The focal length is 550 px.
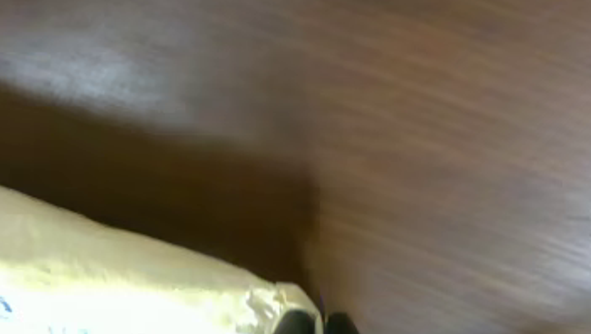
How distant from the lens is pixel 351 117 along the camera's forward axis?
0.305ft

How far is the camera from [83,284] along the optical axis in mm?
111

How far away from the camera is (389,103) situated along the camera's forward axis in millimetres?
89

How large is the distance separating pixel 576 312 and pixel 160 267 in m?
0.08

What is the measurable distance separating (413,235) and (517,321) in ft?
0.09

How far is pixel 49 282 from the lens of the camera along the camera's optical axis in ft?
0.37

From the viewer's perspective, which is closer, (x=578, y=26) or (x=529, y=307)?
(x=578, y=26)

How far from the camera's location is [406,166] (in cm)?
9.4

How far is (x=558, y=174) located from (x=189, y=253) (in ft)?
0.23

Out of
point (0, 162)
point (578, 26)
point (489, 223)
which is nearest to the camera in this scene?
point (578, 26)

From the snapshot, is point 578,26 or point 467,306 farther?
point 467,306

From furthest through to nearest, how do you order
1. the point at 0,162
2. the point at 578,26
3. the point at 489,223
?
the point at 0,162
the point at 489,223
the point at 578,26

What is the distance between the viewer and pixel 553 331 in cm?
10.1

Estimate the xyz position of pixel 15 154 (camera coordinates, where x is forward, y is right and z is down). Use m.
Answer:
(0.125, -0.063, -0.003)

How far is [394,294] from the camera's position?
4.30 inches

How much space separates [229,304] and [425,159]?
0.152 feet

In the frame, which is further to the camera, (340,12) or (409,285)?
(409,285)

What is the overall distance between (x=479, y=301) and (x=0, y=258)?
0.10 meters

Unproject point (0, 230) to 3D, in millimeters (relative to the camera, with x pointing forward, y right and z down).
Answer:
(115, -60, 13)

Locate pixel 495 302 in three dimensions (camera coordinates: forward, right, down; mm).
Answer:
(102, 38, 25)

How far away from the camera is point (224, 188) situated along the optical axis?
11.0 cm

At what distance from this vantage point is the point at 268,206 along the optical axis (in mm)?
108
